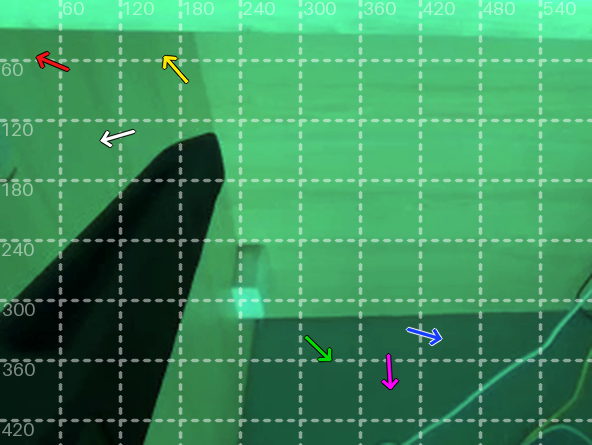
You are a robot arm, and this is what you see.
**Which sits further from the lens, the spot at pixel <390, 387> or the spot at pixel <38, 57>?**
the spot at pixel <390, 387>

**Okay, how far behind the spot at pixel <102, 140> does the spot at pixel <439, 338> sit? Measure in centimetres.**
62.1 centimetres

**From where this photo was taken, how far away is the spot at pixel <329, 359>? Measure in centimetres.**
116.7 centimetres

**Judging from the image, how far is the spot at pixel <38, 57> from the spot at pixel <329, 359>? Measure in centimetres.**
81.1 centimetres

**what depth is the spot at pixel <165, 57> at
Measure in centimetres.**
69.5 centimetres

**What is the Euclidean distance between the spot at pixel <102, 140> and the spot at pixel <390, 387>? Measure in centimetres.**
73.3 centimetres

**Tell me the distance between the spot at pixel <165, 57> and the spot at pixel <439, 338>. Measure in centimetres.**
69.8 centimetres

